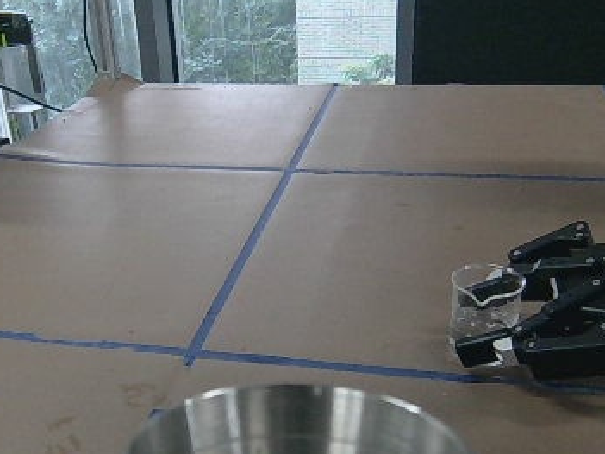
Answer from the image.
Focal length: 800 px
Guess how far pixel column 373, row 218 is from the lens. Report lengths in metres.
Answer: 0.821 metres
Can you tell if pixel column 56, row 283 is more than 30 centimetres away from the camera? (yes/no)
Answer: Yes
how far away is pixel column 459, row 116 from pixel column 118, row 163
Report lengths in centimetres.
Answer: 46.7 centimetres
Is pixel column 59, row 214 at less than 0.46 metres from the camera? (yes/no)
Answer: No
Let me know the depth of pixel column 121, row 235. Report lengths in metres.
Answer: 0.799 metres
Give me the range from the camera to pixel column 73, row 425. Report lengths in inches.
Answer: 20.4 inches
